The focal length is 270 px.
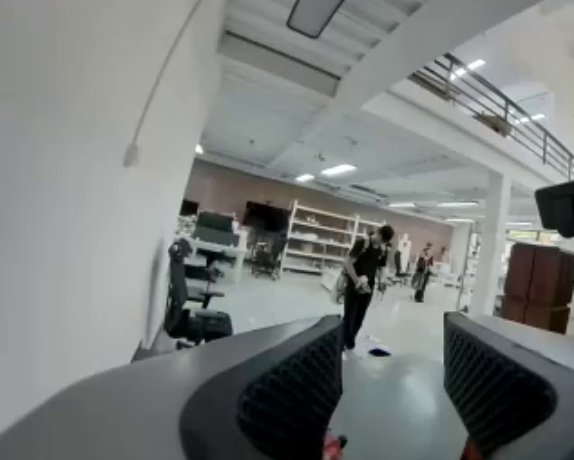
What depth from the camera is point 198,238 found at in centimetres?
504.0

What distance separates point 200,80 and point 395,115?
178.6 cm

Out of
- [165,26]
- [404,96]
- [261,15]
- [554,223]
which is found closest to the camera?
[554,223]

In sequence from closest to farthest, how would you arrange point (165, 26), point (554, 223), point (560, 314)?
point (554, 223), point (560, 314), point (165, 26)

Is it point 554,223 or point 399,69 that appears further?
point 399,69

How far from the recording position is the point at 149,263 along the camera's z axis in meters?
2.202

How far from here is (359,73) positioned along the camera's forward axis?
195.3 cm

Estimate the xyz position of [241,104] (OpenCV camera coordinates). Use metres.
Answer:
(-0.696, -1.679, 3.654)

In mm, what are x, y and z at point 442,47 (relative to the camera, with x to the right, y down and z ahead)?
(786, -999, 1106)

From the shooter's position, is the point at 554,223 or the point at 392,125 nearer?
the point at 554,223

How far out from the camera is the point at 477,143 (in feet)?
8.549

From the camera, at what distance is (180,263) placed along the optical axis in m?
2.519

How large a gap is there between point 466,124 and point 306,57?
192.2 centimetres

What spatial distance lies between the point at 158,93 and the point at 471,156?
3092 mm

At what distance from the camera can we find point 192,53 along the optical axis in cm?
155.1

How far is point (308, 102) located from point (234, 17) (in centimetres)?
136.1

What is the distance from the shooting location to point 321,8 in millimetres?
1058

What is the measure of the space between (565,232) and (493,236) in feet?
11.304

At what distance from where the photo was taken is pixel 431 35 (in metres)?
1.138

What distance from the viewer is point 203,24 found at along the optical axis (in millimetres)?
1464

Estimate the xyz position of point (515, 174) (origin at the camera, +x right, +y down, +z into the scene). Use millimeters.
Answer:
(3081, -687, 2812)

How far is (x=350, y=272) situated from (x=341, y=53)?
2.349 meters

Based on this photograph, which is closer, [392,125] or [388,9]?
[388,9]
